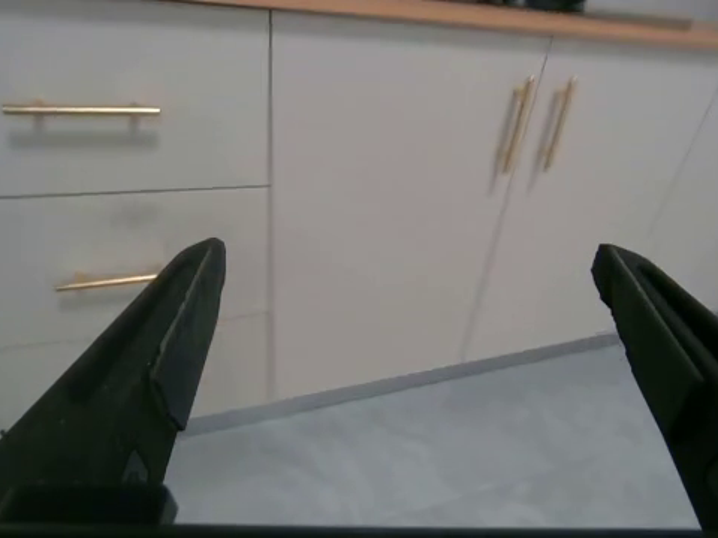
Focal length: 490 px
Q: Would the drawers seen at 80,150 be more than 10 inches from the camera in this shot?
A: yep
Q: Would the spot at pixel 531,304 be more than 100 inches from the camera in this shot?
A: nope
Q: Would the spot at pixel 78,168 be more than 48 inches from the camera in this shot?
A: nope
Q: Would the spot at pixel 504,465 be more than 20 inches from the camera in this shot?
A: yep
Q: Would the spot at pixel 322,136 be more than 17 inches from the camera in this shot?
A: yep
